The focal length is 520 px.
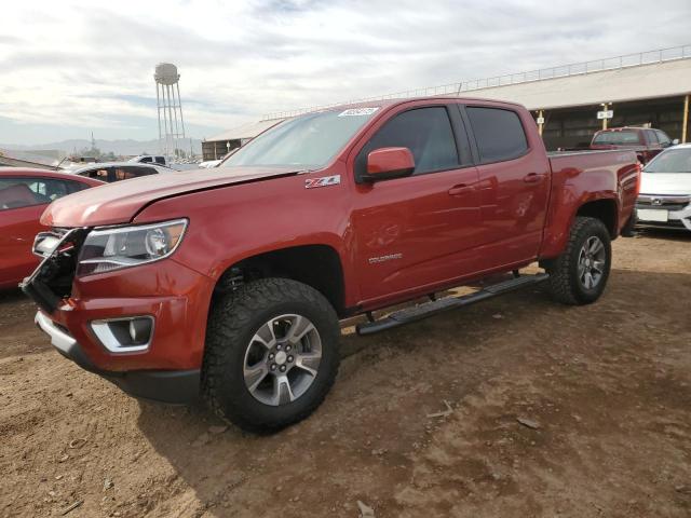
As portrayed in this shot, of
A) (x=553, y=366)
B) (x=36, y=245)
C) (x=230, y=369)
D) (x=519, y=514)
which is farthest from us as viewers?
(x=553, y=366)

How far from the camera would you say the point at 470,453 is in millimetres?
2662

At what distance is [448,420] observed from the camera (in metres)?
2.99

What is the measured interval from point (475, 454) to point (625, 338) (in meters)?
2.22

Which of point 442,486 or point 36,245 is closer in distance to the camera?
point 442,486

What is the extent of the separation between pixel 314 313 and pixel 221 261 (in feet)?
2.05

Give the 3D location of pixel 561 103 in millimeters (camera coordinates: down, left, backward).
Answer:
(-9369, -13000, -31469)

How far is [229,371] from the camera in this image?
2.62 m

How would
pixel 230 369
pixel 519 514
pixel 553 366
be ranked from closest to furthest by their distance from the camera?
pixel 519 514 < pixel 230 369 < pixel 553 366

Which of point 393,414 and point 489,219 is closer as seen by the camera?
point 393,414

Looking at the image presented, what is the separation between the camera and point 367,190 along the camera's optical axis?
3.18 meters

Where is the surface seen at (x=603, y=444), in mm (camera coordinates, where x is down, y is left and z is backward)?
(957, -1330, -2707)

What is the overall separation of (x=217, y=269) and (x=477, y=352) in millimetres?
2251

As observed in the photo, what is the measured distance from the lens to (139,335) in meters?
2.47

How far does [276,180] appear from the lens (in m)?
2.88

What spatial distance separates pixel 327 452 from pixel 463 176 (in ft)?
6.94

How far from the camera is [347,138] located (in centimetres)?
334

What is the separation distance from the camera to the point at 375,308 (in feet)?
11.2

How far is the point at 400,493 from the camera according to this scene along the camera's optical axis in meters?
2.37

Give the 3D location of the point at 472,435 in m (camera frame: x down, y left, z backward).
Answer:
(0.95, -0.68, -2.82)

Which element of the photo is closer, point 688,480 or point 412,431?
point 688,480

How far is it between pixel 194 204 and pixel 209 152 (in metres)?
66.9

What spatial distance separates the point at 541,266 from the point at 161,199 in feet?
11.9
